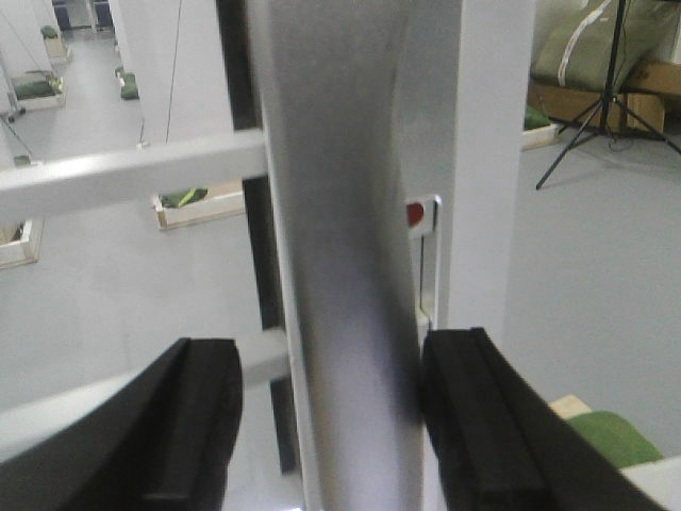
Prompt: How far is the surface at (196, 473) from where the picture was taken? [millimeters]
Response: approx. 85 millimeters

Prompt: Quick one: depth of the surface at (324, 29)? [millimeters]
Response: approx. 101 millimeters

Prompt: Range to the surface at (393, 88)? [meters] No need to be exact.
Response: approx. 0.11 meters

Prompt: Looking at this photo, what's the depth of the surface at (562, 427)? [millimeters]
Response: approx. 86 millimeters

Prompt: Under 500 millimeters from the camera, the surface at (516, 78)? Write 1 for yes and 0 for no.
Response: 1

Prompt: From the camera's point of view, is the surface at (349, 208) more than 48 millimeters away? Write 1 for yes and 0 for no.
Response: 1

